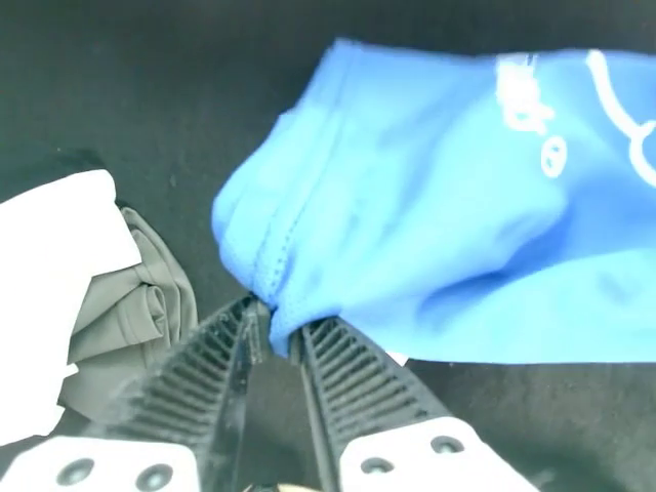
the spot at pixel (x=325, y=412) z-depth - 9.0 centimeters
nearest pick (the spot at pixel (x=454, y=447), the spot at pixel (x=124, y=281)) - The spot at pixel (x=454, y=447)
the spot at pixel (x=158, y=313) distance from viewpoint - 29.8 centimeters
